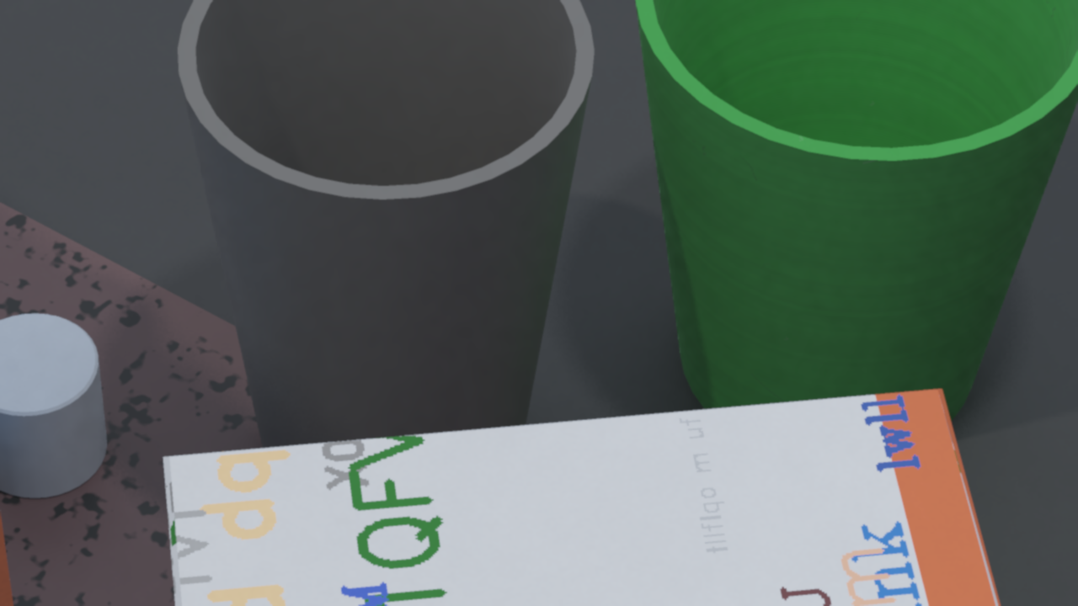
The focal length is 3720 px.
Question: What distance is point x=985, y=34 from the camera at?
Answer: 0.683 m

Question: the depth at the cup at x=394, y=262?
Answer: 0.614 m

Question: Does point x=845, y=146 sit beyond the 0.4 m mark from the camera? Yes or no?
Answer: yes

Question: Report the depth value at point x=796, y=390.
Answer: 0.677 m

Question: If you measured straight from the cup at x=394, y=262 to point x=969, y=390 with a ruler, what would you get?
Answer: 0.141 m

